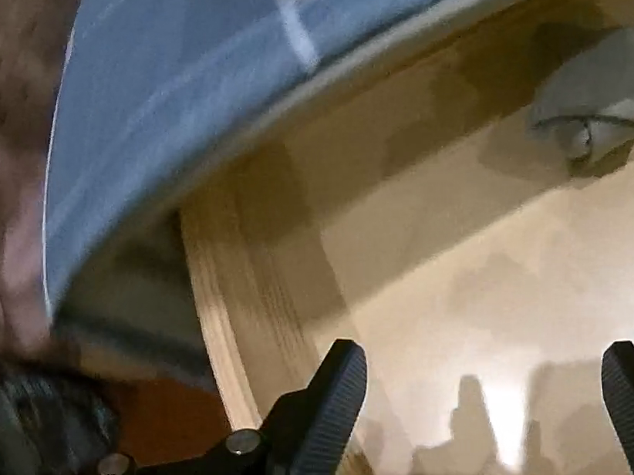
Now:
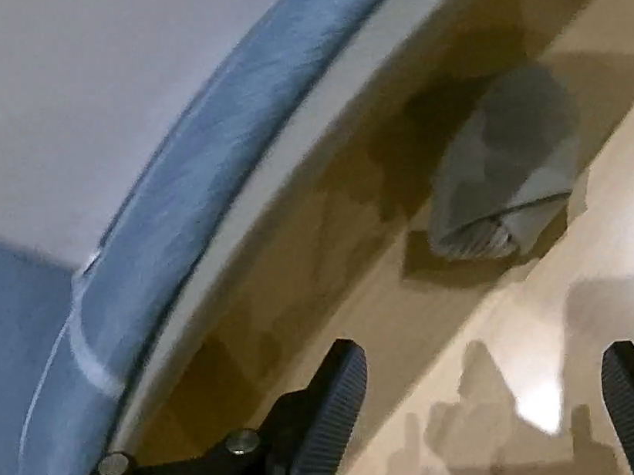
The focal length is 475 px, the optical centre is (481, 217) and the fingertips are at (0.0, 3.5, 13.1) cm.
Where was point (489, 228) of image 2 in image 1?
[576, 126]
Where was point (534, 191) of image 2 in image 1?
[620, 112]
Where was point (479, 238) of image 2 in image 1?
[565, 132]
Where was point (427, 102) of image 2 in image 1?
[552, 33]
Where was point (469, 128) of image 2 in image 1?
[585, 54]
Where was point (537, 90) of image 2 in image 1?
out of view
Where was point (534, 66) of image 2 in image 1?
out of view
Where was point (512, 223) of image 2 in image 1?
[595, 129]
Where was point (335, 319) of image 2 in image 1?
[415, 170]
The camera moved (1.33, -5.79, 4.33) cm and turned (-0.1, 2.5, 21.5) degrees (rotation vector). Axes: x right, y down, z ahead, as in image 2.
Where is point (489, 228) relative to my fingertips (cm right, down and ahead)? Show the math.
Match in image 1: (576, 126)
Lens distortion: small
With the camera's turn undone = (576, 126) rotated by (0.1, -2.5, -21.5) degrees = (515, 101)
Shift in y = 101 − 228 = -127 px
Pixels from centre = 101 − 217 = -116 px
Depth = (focal length × move down − pixels from centre × move ahead) ÷ shift = (475 × (-5.79) − (-116) × 4.33) ÷ (-127) = (-2750.25 − (-502.28)) ÷ (-127) = -2247.97 ÷ (-127) = 17.7 cm
Right of the camera = (x − centre x) × depth ÷ focal length = (489 − 481) × 17.7 ÷ 475 = 0.3 cm
Down from the camera = (y − centre y) × depth ÷ focal length = (228 − 217) × 17.7 ÷ 475 = 0.4 cm
Offset = (right, down, depth) − fingertips = (0.3, 0.4, 17.7) − (0.0, 3.5, 13.1) = (0.3, -3.1, 4.6) cm
Between the fingers? no
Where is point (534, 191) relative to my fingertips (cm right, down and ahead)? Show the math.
Match in image 1: (620, 112)
Lens distortion: too large to triangulate
Estimated depth ≈ 16.7 cm
Right of the camera = (x − centre x) × depth ÷ focal length = (534 − 481) × 16.7 ÷ 475 = 1.9 cm
Down from the camera = (y − centre y) × depth ÷ focal length = (191 − 217) × 16.7 ÷ 475 = -0.9 cm
Offset = (right, down, depth) − fingertips = (1.9, -0.9, 16.7) − (0.0, 3.5, 13.1) = (1.9, -4.4, 3.6) cm
Between the fingers? no
